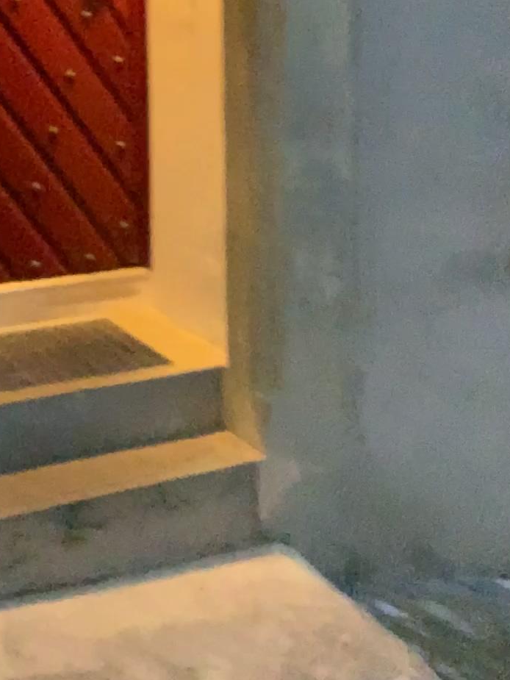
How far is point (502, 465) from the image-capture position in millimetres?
3535

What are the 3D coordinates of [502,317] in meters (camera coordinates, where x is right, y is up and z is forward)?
(0.69, 0.07, 3.40)

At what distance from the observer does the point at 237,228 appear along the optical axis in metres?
2.95

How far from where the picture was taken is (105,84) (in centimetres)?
354

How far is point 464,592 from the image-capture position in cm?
342

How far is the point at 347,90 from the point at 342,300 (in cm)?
54

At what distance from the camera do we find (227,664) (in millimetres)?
2560

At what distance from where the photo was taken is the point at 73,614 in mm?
2724

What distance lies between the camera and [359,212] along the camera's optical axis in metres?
3.06

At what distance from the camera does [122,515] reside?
288cm

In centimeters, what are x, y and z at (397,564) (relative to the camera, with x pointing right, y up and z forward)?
(39, -61, 337)

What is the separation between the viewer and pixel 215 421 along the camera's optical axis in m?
3.13

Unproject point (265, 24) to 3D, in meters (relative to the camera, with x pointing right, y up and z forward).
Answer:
(0.03, 0.76, 2.81)
